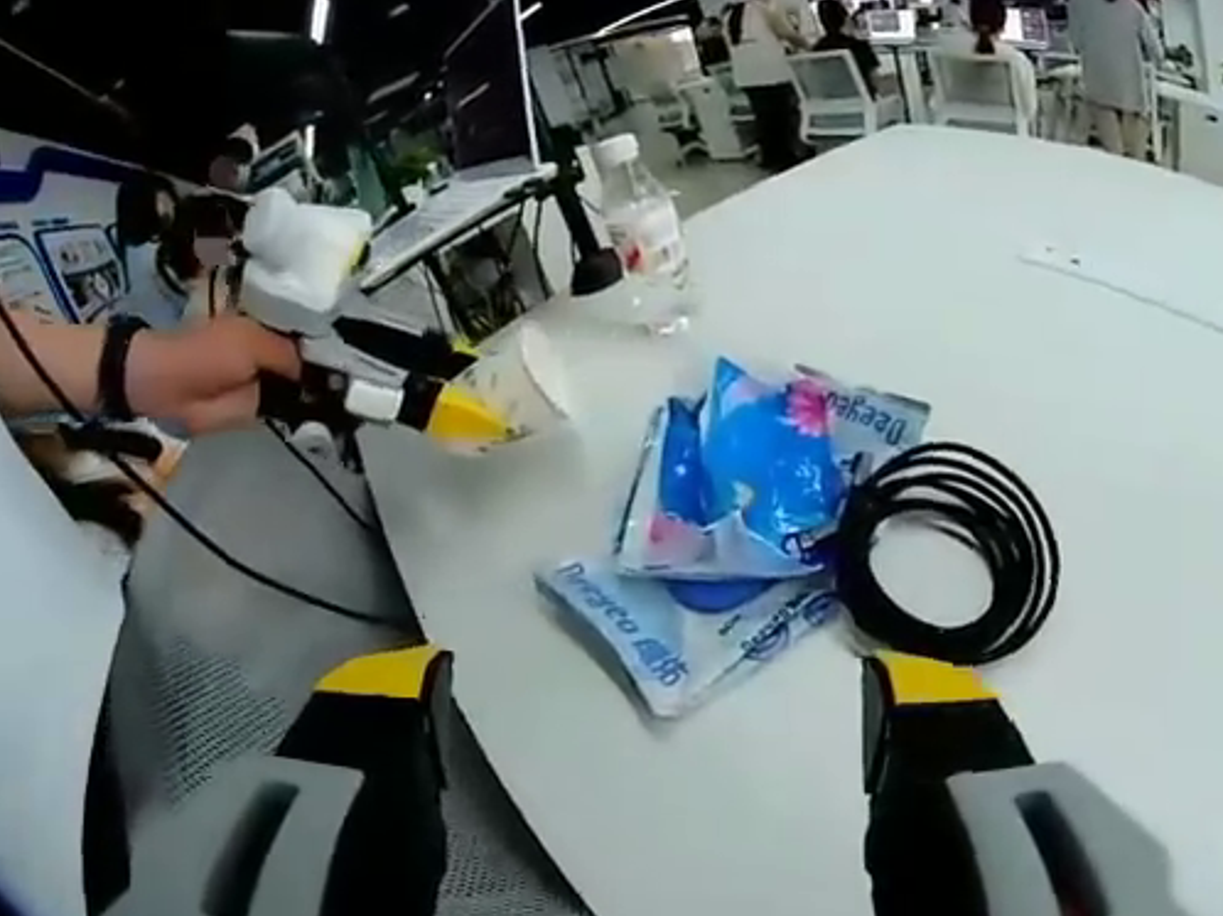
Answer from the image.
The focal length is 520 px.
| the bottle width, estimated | 2.3 inches. |
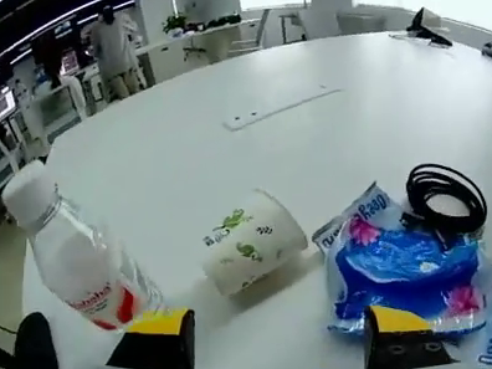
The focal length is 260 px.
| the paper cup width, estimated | 3.1 inches. |
